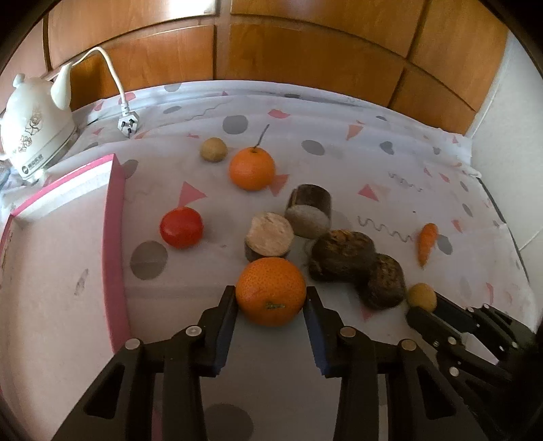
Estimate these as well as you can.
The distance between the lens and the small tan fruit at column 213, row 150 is nineteen centimetres.
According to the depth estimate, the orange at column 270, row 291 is ten centimetres from the camera.
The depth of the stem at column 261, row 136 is twenty-four centimetres.
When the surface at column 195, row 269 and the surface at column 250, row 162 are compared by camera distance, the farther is the surface at column 250, row 162.
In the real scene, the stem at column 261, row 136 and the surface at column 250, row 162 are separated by nine centimetres, point to point.
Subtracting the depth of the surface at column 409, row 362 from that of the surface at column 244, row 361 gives five centimetres.
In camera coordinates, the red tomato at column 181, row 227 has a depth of thirteen centimetres.
